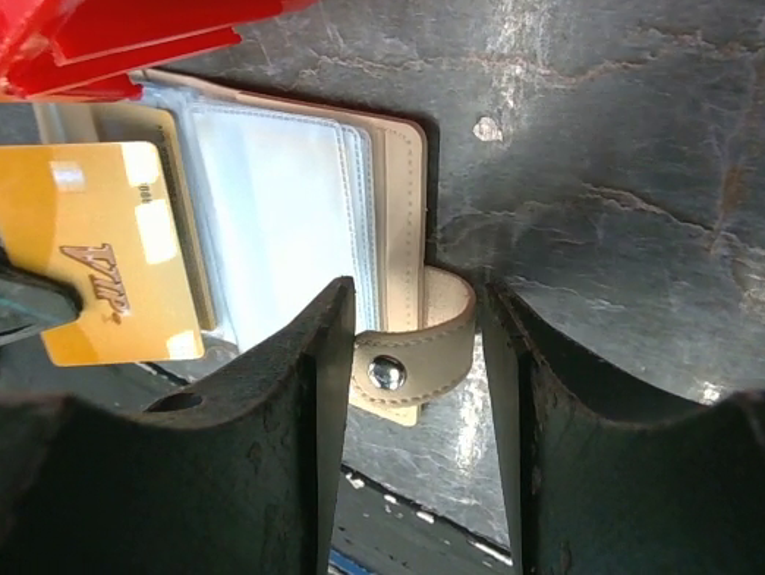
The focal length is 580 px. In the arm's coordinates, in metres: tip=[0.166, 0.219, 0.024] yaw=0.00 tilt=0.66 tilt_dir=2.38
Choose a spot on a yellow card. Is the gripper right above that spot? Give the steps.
Yellow card: pixel (81, 211)
Spot straight below the gripper: (417, 292)
Offset right in the picture ~ -0.110 m
Offset up in the picture ~ 0.007 m
Picture right, in the arm's axes = (cos(yaw), sin(yaw)) = (cos(0.00), sin(0.00)) = (1.000, 0.000)
Picture up, in the arm's axes = (-sin(yaw), cos(yaw)) = (0.000, 1.000)
Move = offset right * picture right + offset up * picture up = -0.110 * (1.000, 0.000) + 0.007 * (0.000, 1.000) = (-0.110, 0.007) m
Goal = tip + move = (0.166, 0.219) + (-0.110, 0.007) = (0.056, 0.226) m
Distance to move = sqrt((-0.110)**2 + 0.007**2) = 0.110 m
Lined up (within 0.02 m)? 0.110 >= 0.02, so no
